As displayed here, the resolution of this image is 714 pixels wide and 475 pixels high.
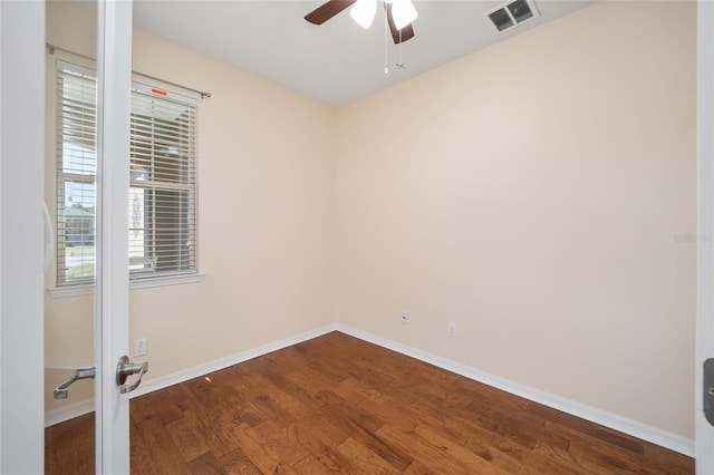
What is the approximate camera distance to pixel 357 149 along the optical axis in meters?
3.35

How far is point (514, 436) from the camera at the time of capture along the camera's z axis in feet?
5.76

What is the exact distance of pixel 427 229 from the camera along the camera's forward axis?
2.73 m

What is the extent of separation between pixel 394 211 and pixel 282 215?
121 centimetres

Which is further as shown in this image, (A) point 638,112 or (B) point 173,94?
(B) point 173,94

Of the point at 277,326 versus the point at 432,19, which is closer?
the point at 432,19

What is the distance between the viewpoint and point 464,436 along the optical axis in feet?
5.74

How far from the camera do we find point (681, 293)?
1633 mm

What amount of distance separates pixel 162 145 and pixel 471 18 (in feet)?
8.47

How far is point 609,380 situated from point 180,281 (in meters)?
3.25

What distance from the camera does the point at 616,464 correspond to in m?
1.55

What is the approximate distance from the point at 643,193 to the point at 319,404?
2.58 m

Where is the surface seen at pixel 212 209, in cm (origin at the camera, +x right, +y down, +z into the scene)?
(-130, -26, 252)

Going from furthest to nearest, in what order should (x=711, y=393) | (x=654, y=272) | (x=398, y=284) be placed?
(x=398, y=284), (x=654, y=272), (x=711, y=393)

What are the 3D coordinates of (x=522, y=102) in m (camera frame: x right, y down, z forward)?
(1.29, -1.06, 2.17)

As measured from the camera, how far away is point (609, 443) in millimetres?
1697

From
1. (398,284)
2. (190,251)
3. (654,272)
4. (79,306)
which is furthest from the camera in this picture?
(398,284)

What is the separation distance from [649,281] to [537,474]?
1327 millimetres

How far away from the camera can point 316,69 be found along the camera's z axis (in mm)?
2678

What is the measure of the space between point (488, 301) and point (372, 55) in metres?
2.36

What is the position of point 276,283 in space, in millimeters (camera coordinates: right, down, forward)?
(-871, 499, 3006)

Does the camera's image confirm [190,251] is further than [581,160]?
Yes

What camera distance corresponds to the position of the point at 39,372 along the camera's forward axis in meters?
0.45
